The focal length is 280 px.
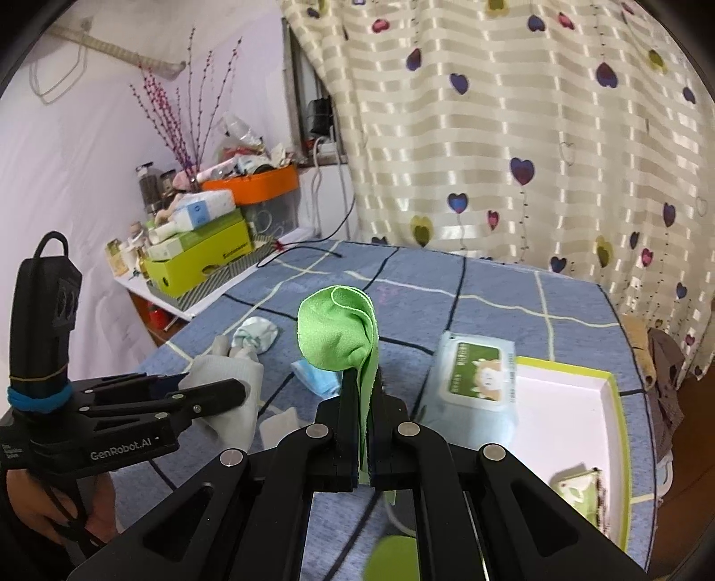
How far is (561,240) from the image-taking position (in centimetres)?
49.7

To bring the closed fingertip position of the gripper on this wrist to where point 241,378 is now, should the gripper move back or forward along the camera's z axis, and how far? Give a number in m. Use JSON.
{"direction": "forward", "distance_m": 0.043}

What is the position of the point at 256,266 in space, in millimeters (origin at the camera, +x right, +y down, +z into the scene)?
(-253, -96, 660)

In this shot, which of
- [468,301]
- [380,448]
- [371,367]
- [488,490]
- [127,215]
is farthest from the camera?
[127,215]

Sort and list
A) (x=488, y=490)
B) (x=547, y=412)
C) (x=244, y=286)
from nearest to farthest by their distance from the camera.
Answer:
1. (x=488, y=490)
2. (x=547, y=412)
3. (x=244, y=286)

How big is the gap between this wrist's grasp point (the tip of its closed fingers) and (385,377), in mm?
211

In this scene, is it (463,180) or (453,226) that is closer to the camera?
(463,180)

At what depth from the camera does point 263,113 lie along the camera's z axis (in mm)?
698

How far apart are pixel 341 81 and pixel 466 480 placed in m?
0.682

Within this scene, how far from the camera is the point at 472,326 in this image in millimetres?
391

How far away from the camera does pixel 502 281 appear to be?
48.6 centimetres

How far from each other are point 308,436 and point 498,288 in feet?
1.602

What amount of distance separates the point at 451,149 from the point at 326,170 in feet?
1.265

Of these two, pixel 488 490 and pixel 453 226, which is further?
pixel 453 226

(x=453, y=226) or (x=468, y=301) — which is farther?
(x=453, y=226)

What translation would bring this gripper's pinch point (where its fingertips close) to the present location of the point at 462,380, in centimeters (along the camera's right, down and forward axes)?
(9.5, 3.3, 10.0)

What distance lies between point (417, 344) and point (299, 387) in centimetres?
16.7

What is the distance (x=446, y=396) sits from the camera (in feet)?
0.712

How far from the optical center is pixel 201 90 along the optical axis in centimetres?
64.3

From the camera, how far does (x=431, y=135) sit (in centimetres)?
49.6

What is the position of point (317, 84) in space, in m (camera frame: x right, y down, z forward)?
(-0.123, -0.685, 0.649)

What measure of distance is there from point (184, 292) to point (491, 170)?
761 mm

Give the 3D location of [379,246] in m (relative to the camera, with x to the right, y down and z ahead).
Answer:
(0.055, -0.139, 0.654)

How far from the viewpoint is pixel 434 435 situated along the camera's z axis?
2.91 inches

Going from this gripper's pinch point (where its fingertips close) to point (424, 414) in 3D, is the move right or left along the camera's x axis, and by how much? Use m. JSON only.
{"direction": "right", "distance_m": 0.063}

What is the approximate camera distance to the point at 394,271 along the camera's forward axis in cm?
54.7

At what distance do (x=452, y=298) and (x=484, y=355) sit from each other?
210mm
